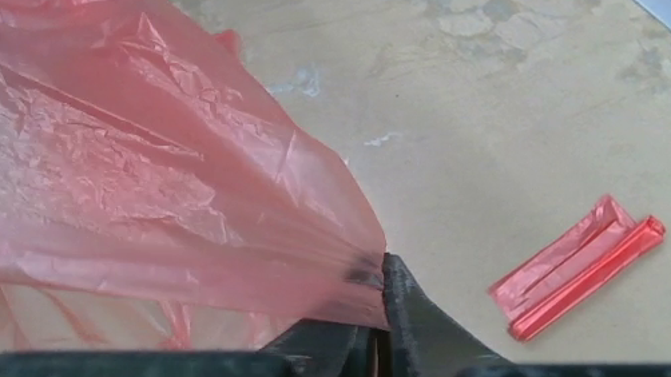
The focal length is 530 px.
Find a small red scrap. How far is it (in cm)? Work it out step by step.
Location: (556, 280)
Opposite edges: (505, 313), (632, 219)
Apparent size = √((632 − 505)² + (313 − 219)²) = 158 px
Real size ≈ 11.1 cm
Distance from the camera = focal length × real size / apparent size = 530 × 11.1 / 158 = 37.2 cm
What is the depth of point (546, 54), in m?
0.415
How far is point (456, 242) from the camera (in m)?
0.376
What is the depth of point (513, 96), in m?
0.406
